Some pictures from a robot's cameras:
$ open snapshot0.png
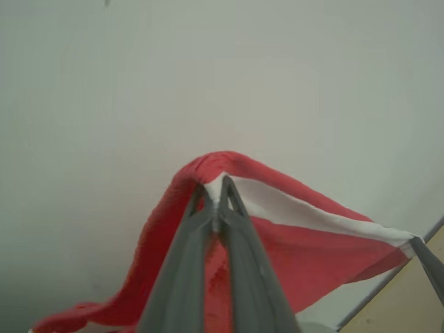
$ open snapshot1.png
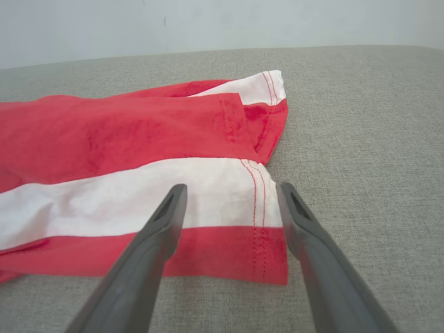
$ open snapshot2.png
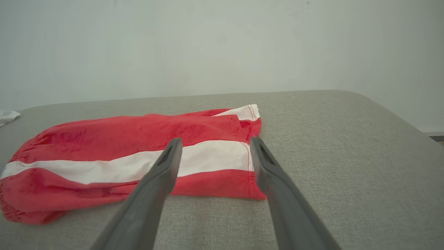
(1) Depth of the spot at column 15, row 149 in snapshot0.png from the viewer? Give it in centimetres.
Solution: Roughly 21.1 centimetres.
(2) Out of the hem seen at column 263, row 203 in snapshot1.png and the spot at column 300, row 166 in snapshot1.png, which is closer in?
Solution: The hem seen at column 263, row 203 in snapshot1.png.
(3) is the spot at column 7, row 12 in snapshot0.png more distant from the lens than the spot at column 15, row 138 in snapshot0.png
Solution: No.
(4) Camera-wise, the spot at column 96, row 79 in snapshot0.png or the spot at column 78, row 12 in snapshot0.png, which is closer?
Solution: The spot at column 78, row 12 in snapshot0.png.
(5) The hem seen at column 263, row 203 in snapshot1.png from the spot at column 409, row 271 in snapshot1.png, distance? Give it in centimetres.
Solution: Roughly 9.5 centimetres.
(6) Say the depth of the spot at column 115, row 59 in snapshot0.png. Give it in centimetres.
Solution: Roughly 22.7 centimetres.
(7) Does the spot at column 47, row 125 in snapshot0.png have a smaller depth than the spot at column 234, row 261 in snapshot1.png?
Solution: No.
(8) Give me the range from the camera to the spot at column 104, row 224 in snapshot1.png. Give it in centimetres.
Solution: Roughly 13.7 centimetres.
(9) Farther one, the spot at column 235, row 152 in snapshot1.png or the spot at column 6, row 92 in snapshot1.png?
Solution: The spot at column 6, row 92 in snapshot1.png.
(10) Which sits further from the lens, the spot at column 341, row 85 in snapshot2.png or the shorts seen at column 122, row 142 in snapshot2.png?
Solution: The spot at column 341, row 85 in snapshot2.png.
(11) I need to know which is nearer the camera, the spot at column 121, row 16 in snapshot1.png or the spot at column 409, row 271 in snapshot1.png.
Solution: The spot at column 409, row 271 in snapshot1.png.
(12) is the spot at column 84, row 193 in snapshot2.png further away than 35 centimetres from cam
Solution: No.
